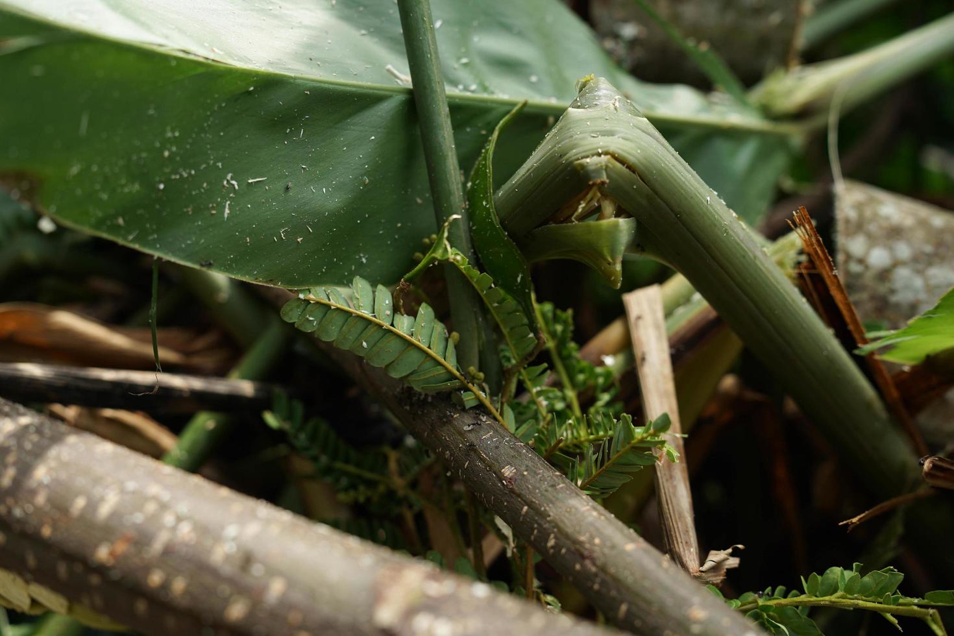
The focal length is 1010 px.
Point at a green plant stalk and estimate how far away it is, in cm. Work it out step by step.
Position in the image: (714, 270)
Opposite edges: (561, 121), (946, 518)
Apparent size = √((946 - 561)² + (518 - 121)²) = 553 px
Physical size ≈ 20.1 cm
Distance = focal length · physical size / apparent size = 1010 · 20.1 / 553 = 36.7 cm
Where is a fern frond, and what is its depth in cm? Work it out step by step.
Position in the image: (385, 335)
Opposite edges: (298, 294), (499, 414)
Apparent size = √((499 - 298)² + (414 - 294)²) = 234 px
Physical size ≈ 8.2 cm
Distance = focal length · physical size / apparent size = 1010 · 8.2 / 234 = 35.4 cm
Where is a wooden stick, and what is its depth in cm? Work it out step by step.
Position in the image: (655, 408)
Opposite edges: (643, 288), (692, 574)
Apparent size = √((692 - 643)² + (574 - 288)²) = 290 px
Physical size ≈ 12.3 cm
Distance = focal length · physical size / apparent size = 1010 · 12.3 / 290 = 42.8 cm
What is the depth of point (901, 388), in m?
0.450
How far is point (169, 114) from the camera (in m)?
0.382
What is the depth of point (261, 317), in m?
0.550
